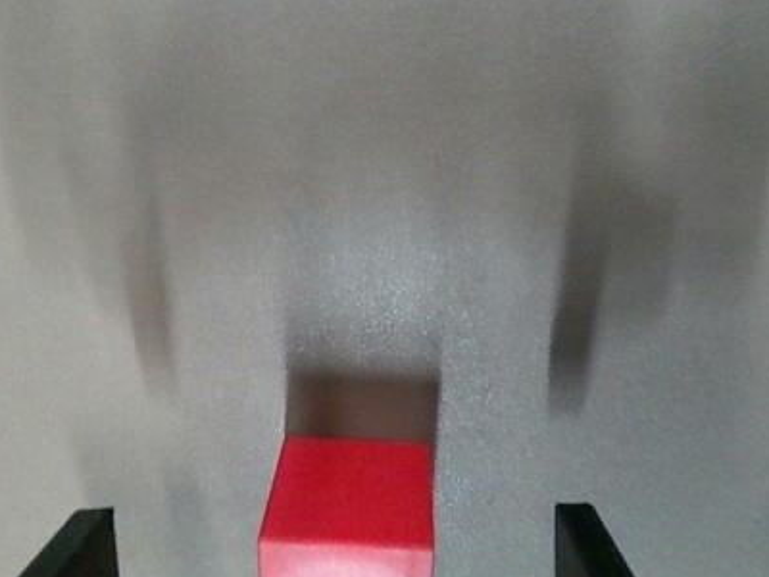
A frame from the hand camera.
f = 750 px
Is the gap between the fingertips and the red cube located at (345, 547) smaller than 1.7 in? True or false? True
